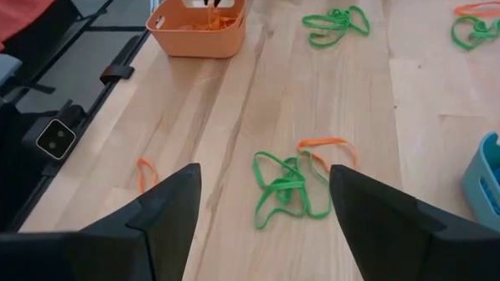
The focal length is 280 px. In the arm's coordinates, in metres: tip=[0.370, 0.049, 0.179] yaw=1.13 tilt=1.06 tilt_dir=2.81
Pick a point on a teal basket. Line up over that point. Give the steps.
Teal basket: pixel (486, 178)
Spot straight below the gripper: (287, 278)
Error right in the picture ≈ 0.169 m
Error up in the picture ≈ 0.057 m
Picture right, in the arm's axes = (cos(yaw), sin(yaw)) = (cos(1.13), sin(1.13)) = (0.427, 0.904)
Picture up, in the arm's axes = (-sin(yaw), cos(yaw)) = (-0.904, 0.427)
Move = error right × picture right + error up × picture up = 0.169 × (0.427, 0.904) + 0.057 × (-0.904, 0.427) = (0.021, 0.177) m
Goal = tip + move = (0.370, 0.049) + (0.021, 0.177) = (0.391, 0.226) m
Length of the move = √(0.021² + 0.177²) = 0.178 m
Lined up already (within 0.02 m)? 0.178 ≥ 0.02, so no
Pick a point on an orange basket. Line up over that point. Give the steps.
Orange basket: pixel (184, 42)
Spot straight below the gripper: (287, 278)
Error right in the picture ≈ -0.125 m
Error up in the picture ≈ 0.324 m
Picture right, in the arm's axes = (cos(yaw), sin(yaw)) = (cos(1.13), sin(1.13)) = (0.427, 0.904)
Picture up, in the arm's axes = (-sin(yaw), cos(yaw)) = (-0.904, 0.427)
Move = error right × picture right + error up × picture up = -0.125 × (0.427, 0.904) + 0.324 × (-0.904, 0.427) = (-0.346, 0.025) m
Goal = tip + move = (0.370, 0.049) + (-0.346, 0.025) = (0.024, 0.074) m
Length of the move = √((-0.346)² + 0.025²) = 0.347 m
Lined up already (within 0.02 m)? 0.347 ≥ 0.02, so no
